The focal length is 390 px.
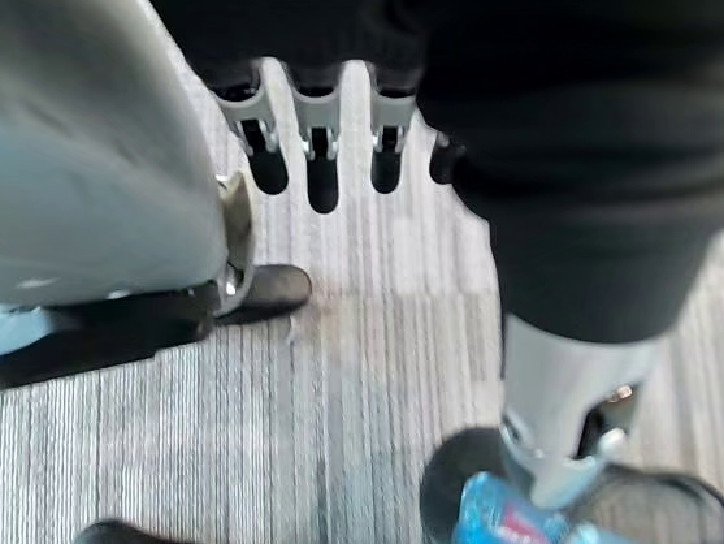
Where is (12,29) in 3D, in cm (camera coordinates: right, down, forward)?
(-5.6, -3.9, 6.2)

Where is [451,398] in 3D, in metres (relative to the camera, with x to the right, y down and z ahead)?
(0.117, 0.165, 0.513)

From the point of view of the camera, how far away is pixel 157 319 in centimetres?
13.5

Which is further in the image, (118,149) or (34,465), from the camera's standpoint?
(34,465)

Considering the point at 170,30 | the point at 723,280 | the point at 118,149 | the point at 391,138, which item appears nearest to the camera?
the point at 170,30

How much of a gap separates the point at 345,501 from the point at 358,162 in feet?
1.384

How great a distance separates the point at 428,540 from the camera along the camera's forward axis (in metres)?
0.483

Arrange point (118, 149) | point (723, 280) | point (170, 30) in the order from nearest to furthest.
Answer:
point (170, 30) → point (118, 149) → point (723, 280)

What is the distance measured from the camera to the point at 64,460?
0.402 m

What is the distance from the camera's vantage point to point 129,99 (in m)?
0.090

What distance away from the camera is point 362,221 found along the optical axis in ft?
1.694

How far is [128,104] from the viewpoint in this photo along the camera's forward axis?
90mm

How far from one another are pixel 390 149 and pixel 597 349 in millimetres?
109

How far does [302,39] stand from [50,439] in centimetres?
50.1

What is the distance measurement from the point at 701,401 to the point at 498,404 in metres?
0.380

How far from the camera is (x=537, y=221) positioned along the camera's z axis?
2.12 inches

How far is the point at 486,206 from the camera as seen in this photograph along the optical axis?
6.1 centimetres

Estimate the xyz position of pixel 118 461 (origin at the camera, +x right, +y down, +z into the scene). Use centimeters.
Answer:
(-25.3, 19.7, 41.2)

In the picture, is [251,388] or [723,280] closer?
[251,388]

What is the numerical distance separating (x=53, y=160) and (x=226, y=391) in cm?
41.4

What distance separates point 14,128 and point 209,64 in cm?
3.4

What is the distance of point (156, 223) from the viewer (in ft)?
0.371

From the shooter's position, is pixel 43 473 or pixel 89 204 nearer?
pixel 89 204
